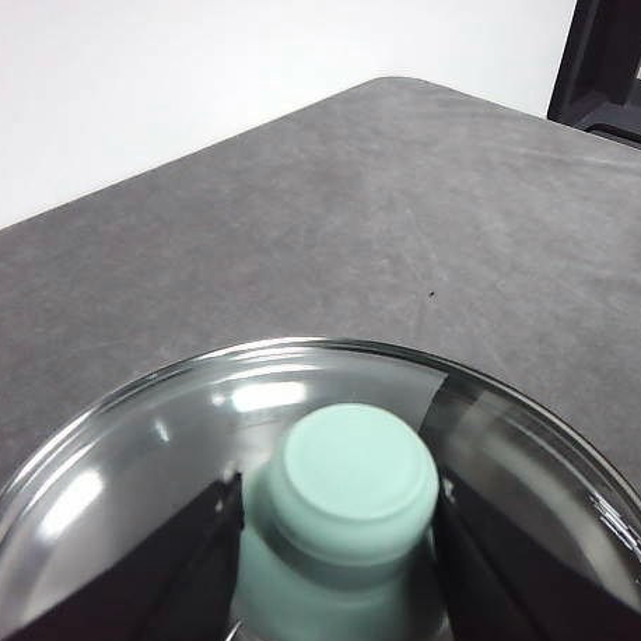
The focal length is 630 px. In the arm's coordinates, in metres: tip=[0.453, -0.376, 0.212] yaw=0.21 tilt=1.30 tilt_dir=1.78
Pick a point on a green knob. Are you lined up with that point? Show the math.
Green knob: at (353, 483)
Going straight down, the gripper lands at: (341, 488)
Error right in the picture ≈ 0.001 m
Error up in the picture ≈ -0.009 m
Picture right, in the arm's axes = (cos(yaw), sin(yaw)) = (cos(0.21), sin(0.21)) = (0.978, 0.208)
Picture up, in the arm's axes = (-sin(yaw), cos(yaw)) = (-0.208, 0.978)
Move = error right × picture right + error up × picture up = 0.001 × (0.978, 0.208) + (-0.009) × (-0.208, 0.978) = (0.003, -0.009) m
Goal = tip + move = (0.453, -0.376) + (0.003, -0.009) = (0.456, -0.385) m
Length of the move = √(0.003² + (-0.009)²) = 0.009 m
Lined up (within 0.02 m)? 0.009 < 0.02, so yes
